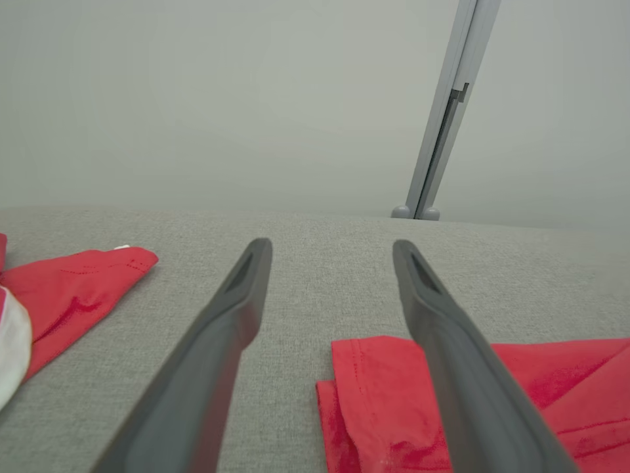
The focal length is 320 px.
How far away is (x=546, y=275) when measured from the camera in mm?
303

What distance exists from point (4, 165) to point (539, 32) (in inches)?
40.80

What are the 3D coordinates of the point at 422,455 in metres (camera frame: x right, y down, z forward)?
(0.053, 0.108, 0.153)

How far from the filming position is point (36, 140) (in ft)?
2.04

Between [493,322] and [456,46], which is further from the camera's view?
[456,46]

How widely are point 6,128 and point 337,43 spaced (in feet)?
2.06

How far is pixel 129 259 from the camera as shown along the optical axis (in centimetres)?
25.3

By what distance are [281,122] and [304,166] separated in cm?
9.5

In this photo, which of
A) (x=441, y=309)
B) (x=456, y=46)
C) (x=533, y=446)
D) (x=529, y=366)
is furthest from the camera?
(x=456, y=46)

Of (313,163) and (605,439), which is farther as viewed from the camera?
(313,163)

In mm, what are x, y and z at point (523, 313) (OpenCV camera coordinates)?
(175, 65, 254)

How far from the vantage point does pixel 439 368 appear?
69mm

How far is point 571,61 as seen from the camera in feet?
1.74

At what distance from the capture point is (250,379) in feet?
0.64

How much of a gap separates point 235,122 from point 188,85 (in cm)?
9.8

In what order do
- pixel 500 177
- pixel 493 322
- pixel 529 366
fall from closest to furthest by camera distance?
1. pixel 529 366
2. pixel 493 322
3. pixel 500 177

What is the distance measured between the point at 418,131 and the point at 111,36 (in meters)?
0.55

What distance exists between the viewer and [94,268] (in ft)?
0.82

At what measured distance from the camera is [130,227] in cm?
33.9

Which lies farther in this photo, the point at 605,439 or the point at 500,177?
the point at 500,177

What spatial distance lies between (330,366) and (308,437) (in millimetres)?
44

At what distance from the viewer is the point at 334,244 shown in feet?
1.08

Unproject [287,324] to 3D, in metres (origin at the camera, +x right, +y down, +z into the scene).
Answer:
(-0.019, 0.063, 0.231)
